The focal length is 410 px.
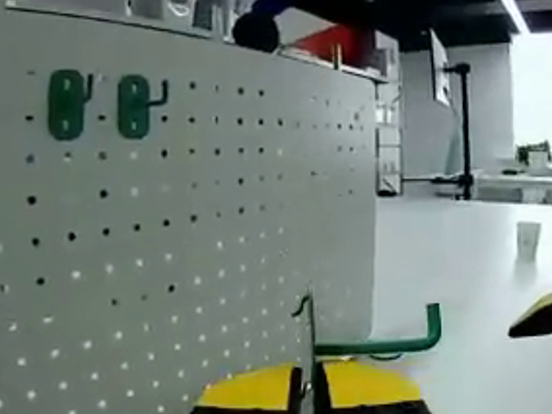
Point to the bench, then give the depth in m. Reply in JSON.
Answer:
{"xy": [500, 280], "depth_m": 0.776}

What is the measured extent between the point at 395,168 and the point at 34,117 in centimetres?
464.1

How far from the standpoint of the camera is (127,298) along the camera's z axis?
0.28 meters

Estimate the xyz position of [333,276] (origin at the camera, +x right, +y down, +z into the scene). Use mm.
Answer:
(67, 84, 482)

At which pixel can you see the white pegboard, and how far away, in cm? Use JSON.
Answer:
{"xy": [24, 280], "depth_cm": 22.2}

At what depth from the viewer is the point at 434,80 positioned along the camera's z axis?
76.06 inches

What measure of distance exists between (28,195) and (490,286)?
2.670 feet

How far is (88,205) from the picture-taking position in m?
0.25

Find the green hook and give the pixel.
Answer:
(379,346)

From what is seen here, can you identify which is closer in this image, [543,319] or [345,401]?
[345,401]

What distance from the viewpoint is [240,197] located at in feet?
1.17

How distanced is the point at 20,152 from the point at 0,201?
0.03 m

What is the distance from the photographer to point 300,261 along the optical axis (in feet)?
1.41

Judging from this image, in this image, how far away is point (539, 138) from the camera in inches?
174.59

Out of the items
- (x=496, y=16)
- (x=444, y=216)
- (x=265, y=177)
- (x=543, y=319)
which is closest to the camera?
(x=543, y=319)

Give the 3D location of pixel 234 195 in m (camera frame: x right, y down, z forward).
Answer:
(-0.036, -0.010, 0.352)

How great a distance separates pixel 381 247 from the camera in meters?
1.12

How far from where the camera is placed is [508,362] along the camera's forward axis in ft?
1.52

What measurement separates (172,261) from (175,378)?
0.335 ft

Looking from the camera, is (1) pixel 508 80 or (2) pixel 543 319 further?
(1) pixel 508 80
